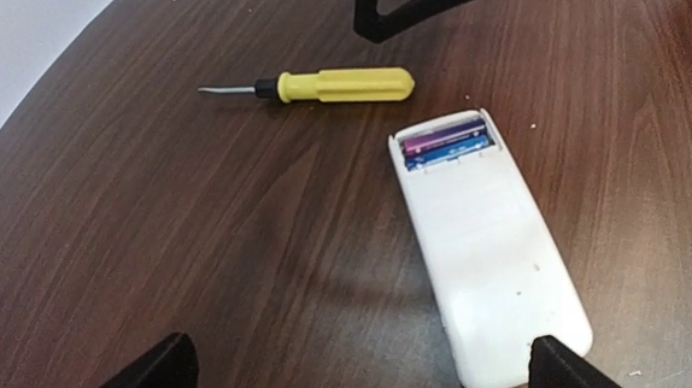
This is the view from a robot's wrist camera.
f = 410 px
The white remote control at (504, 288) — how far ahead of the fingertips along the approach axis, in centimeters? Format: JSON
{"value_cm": 4.7}
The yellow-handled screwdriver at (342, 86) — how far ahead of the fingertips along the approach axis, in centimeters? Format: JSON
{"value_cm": 16.6}
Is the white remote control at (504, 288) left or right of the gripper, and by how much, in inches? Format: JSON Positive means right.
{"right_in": 2.2}
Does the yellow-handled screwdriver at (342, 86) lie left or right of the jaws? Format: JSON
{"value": "left"}
